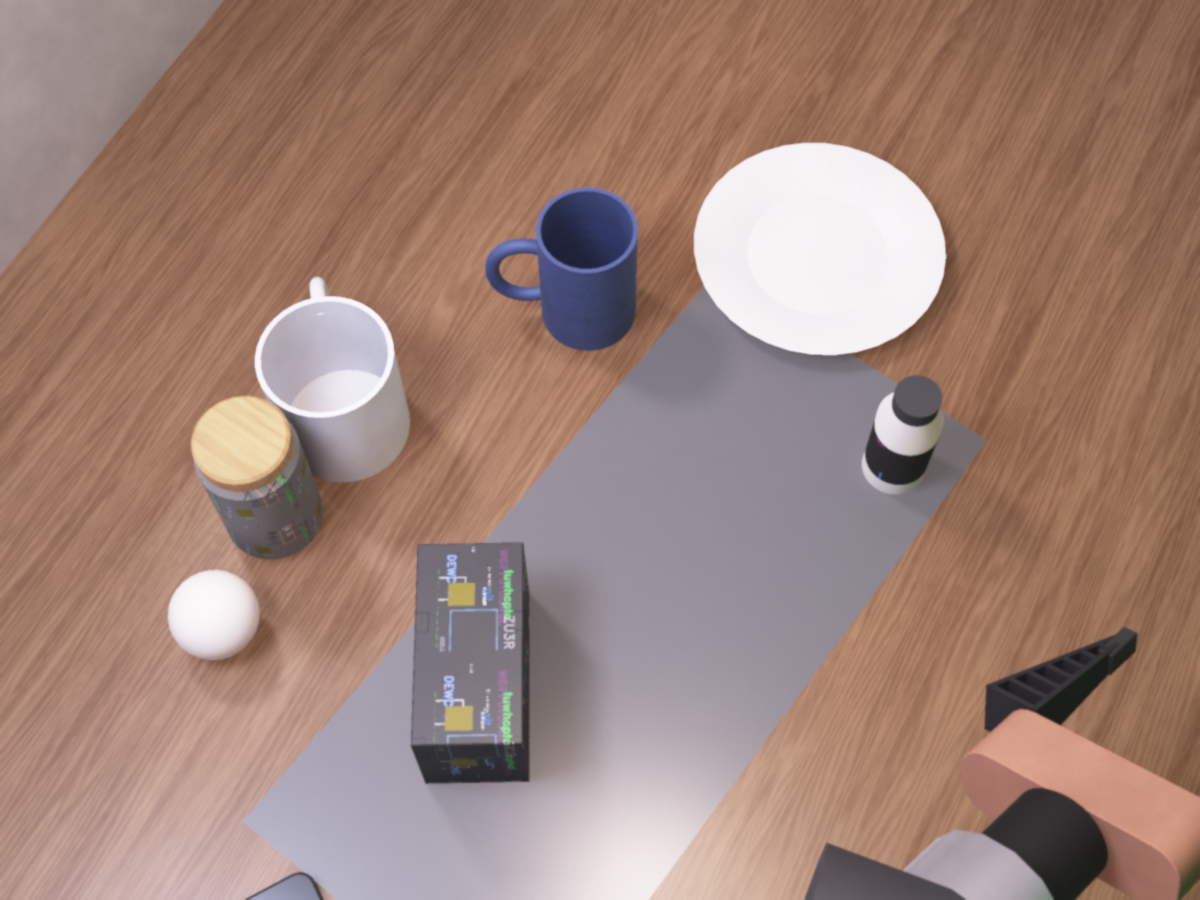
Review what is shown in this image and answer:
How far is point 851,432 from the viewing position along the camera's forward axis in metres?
1.129

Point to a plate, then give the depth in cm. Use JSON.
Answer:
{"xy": [819, 248], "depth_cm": 119.1}

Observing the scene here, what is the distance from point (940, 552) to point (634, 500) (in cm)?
20.7

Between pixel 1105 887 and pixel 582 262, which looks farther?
pixel 582 262

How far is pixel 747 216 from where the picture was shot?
47.22 inches

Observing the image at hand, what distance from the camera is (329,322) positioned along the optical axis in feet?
3.574

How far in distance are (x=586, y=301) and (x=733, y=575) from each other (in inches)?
8.17

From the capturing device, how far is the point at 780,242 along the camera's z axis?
119.3 cm

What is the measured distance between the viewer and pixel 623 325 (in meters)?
1.149

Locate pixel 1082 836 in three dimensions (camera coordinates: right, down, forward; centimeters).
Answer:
(23.2, 18.6, 78.8)

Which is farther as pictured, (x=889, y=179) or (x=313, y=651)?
(x=889, y=179)

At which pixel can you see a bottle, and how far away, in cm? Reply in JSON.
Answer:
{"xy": [904, 436], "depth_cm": 104.0}

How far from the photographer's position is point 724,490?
111.0 cm

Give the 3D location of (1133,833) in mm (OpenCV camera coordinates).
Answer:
(255, 183, 784)

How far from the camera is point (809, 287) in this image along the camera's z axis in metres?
1.176

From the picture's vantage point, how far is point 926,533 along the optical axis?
1.096 metres

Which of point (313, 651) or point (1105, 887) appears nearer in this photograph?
point (1105, 887)

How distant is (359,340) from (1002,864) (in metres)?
0.561

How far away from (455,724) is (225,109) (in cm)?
55.6
